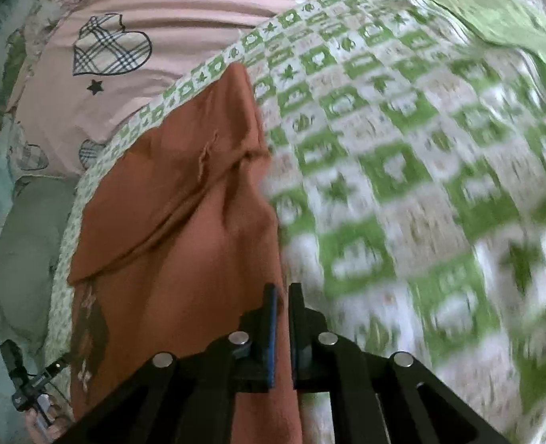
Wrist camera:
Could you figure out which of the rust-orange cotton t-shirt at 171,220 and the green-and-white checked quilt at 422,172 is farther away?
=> the rust-orange cotton t-shirt
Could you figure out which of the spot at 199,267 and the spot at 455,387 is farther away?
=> the spot at 199,267
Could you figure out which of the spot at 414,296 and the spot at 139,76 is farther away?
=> the spot at 139,76
